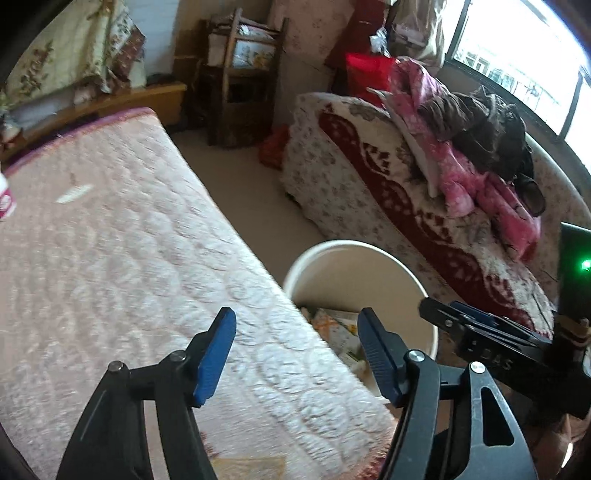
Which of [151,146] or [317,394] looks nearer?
[317,394]

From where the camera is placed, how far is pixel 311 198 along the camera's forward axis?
0.882 m

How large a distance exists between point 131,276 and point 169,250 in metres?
0.044

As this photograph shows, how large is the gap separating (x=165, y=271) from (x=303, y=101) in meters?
0.788

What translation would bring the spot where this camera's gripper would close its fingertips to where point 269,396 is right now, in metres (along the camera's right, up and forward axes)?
(-0.017, -0.063, 0.002)

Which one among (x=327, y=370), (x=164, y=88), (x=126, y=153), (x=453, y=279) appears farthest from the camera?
(x=164, y=88)

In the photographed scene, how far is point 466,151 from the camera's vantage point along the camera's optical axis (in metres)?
0.456

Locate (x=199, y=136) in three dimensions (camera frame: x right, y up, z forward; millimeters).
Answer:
(-655, 802, 1302)

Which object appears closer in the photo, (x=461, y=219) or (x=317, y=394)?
(x=317, y=394)

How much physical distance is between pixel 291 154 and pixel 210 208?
0.737 metres

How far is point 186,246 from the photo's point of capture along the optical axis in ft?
0.648

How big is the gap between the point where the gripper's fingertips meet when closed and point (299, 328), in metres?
0.052

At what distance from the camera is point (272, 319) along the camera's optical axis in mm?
173

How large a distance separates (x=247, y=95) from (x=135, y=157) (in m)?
1.218

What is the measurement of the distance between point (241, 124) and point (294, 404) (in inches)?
55.03

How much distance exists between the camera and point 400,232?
562mm

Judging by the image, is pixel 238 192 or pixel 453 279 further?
pixel 238 192

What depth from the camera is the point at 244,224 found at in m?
0.880

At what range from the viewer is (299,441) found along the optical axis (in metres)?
0.115

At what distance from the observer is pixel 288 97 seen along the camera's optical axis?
49.16 inches

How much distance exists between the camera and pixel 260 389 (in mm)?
135

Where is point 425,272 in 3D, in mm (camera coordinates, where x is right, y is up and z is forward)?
(360, -52, 551)

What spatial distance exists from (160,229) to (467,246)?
0.626 m

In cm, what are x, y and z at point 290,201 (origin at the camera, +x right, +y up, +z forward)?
(-2.2, 24.3, 103.0)

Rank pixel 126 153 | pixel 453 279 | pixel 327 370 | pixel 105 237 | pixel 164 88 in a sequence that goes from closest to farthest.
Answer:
pixel 327 370 < pixel 105 237 < pixel 126 153 < pixel 453 279 < pixel 164 88

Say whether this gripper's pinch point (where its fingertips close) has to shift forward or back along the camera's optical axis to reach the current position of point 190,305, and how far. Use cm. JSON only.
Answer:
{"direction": "forward", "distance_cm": 3.2}

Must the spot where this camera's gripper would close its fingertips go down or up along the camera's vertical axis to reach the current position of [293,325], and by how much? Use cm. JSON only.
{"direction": "down", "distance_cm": 2.3}
